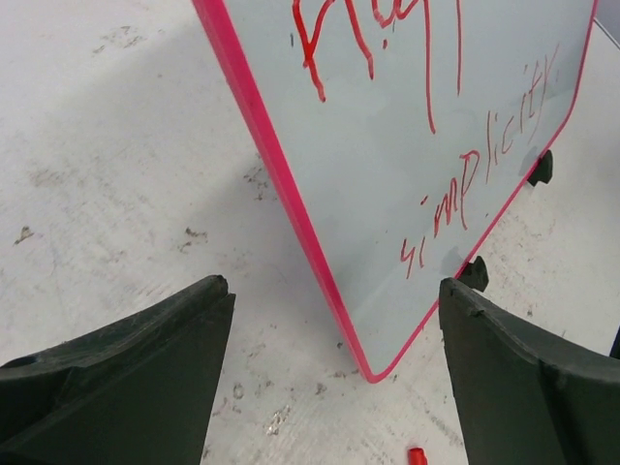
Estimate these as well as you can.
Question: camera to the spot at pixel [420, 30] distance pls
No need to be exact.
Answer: Around 17 centimetres.

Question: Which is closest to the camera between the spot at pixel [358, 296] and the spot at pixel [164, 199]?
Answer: The spot at pixel [358, 296], it seems.

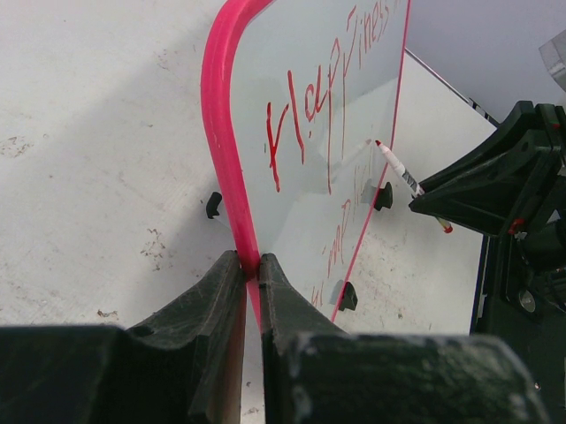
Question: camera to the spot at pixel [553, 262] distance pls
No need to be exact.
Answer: Around 51 centimetres.

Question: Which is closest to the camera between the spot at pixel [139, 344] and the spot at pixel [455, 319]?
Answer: The spot at pixel [139, 344], it seems.

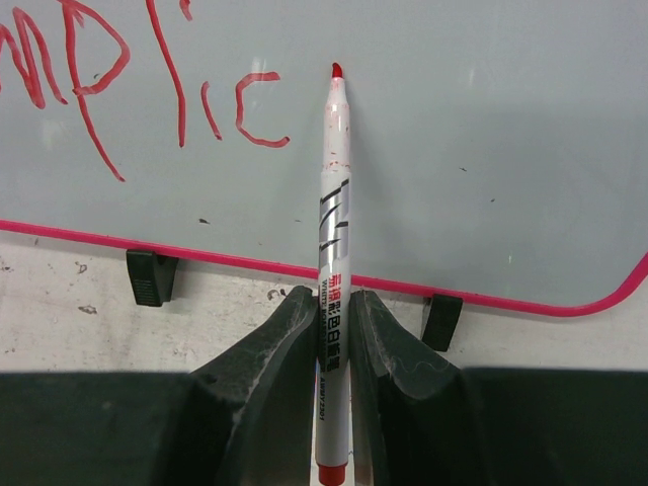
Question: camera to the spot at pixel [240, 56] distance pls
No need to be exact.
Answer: Around 15 centimetres.

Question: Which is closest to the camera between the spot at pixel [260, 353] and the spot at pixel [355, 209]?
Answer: The spot at pixel [260, 353], it seems.

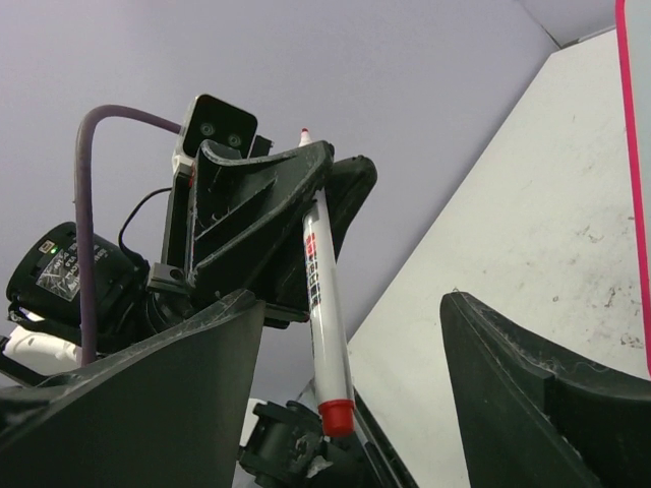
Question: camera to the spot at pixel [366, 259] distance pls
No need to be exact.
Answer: Around 80 centimetres.

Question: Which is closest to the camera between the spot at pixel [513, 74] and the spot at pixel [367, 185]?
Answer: The spot at pixel [367, 185], it seems.

